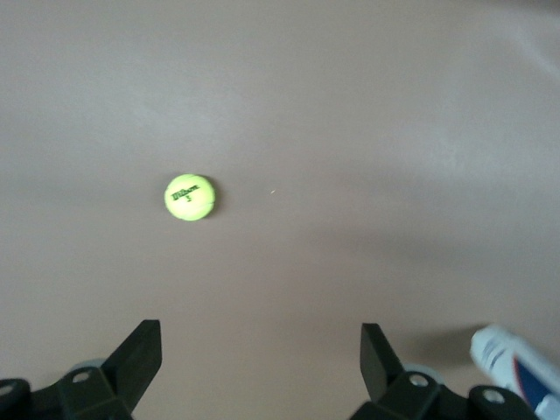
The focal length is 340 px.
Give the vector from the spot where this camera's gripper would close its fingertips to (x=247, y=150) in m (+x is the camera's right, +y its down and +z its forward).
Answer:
(-0.044, -0.160, 0.358)

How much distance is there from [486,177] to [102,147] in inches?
23.65

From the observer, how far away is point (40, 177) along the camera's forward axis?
0.533 m

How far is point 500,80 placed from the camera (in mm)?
499

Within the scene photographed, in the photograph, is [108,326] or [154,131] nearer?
[154,131]

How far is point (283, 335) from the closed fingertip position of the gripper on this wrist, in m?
0.444

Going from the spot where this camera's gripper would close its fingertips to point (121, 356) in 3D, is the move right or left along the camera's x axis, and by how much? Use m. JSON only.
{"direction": "left", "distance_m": 0.048}

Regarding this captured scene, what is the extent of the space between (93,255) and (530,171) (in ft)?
2.343

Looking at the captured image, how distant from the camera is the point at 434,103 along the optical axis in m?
0.506

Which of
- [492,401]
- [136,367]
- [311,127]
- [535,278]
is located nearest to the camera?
[492,401]

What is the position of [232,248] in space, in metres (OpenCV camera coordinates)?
(-0.082, 0.056, 0.553)

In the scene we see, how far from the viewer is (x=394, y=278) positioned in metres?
0.561

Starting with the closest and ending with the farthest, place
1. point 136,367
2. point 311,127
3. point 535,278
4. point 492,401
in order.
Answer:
point 492,401, point 136,367, point 311,127, point 535,278

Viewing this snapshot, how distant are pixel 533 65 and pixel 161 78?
1.801 ft

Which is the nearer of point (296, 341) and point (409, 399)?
point (409, 399)

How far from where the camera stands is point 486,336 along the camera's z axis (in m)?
0.562

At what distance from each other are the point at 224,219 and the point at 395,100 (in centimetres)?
32.0

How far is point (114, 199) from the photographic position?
54.0 centimetres

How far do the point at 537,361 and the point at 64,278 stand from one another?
2.481 feet

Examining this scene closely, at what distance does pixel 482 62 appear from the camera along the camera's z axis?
49.4 centimetres

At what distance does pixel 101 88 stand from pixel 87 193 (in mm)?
164

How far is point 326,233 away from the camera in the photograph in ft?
1.795

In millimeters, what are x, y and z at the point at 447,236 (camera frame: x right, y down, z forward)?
(267, 37, 546)

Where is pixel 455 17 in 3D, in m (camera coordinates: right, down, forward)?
(0.248, -0.282, 0.483)

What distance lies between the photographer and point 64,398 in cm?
9.8

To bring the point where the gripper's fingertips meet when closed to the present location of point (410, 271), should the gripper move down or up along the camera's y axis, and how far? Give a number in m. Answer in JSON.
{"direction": "down", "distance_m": 0.033}

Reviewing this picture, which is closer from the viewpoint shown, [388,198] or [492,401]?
[492,401]
